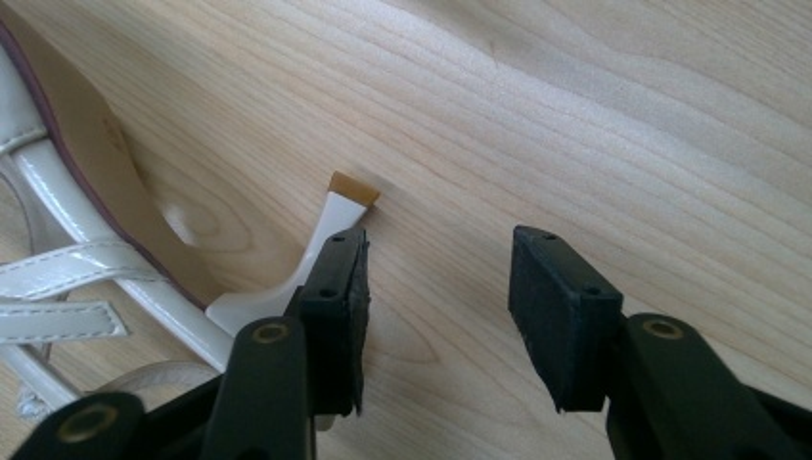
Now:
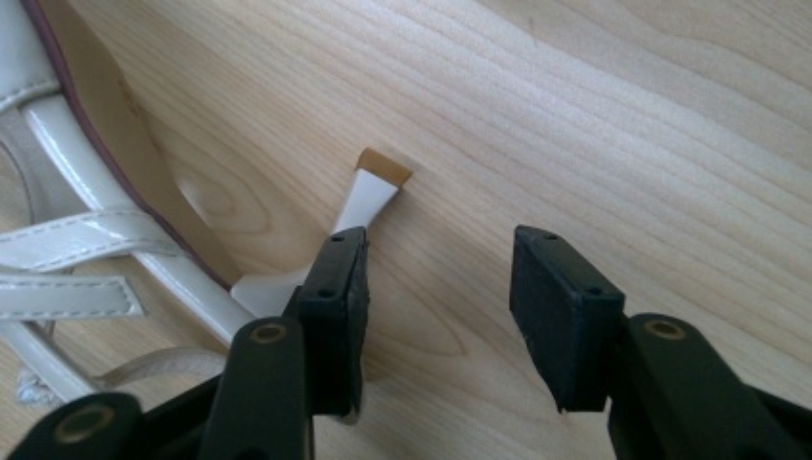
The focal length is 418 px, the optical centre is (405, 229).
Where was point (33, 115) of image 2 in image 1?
[23, 160]
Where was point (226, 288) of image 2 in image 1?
[202, 308]
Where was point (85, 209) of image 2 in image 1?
[71, 242]
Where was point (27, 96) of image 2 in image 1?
[17, 144]
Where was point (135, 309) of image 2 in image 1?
[119, 330]
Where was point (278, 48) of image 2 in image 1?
[255, 78]
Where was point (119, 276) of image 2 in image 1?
[103, 302]
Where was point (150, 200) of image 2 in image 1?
[131, 230]
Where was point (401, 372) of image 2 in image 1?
[378, 379]
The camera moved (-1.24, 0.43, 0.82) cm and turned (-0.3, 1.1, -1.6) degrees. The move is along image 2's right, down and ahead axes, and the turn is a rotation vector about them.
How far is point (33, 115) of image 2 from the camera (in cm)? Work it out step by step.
Same point in image 1: (23, 160)
Lens distortion: small
With the camera's turn undone = (23, 160) rotated by (0.3, -1.1, 1.6) degrees = (10, 146)
Shift in y = 146 − 115 = 31 px
Pixels from centre = 146 − 229 = -83 px
Depth = (focal length × move down − pixels from centre × move ahead) / shift = (418 × 0.43 − (-83) × 0.82) / 31 = (179.74 − (-68.06)) / 31 = 247.8 / 31 = 8.0 cm
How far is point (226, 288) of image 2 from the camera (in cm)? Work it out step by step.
Same point in image 1: (202, 308)
Lens distortion: small
With the camera's turn undone = (202, 308) rotated by (0.3, -1.1, 1.6) degrees = (190, 301)
Shift in x = 190 − 226 = -36 px
Pixels from centre = 190 − 405 = -215 px
Depth = (focal length × move right − pixels from centre × move ahead) / shift = (418 × (-1.24) − (-215) × 0.82) / (-36) = (-518.32 − (-176.3)) / (-36) = -342.02 / (-36) = 9.5 cm
